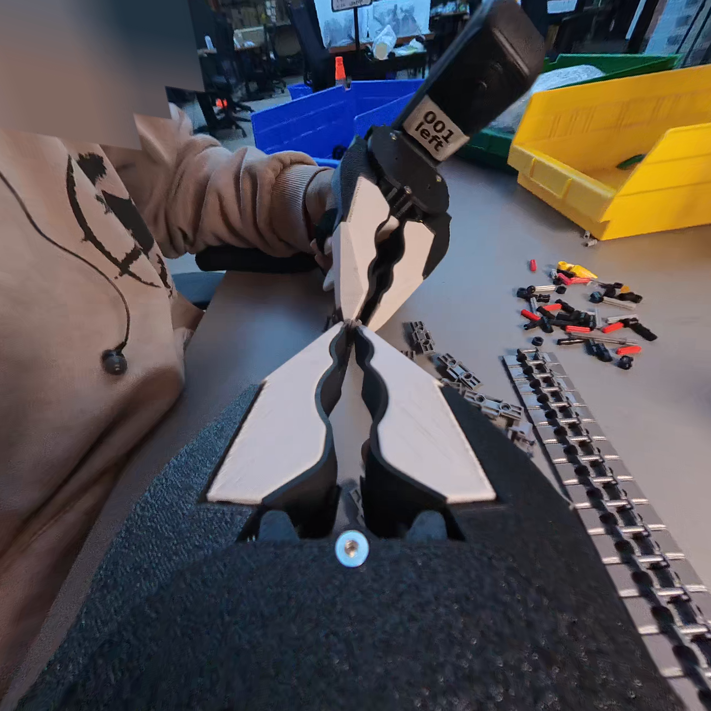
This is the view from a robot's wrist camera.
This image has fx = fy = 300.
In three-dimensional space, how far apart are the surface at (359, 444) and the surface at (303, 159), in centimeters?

28.0 cm

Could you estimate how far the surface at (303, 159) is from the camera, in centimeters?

29.9 cm

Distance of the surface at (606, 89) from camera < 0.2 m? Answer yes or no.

No

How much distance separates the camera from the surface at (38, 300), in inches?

6.7 in

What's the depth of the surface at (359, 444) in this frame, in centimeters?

19.6 cm

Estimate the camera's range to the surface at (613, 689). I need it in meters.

0.038 m

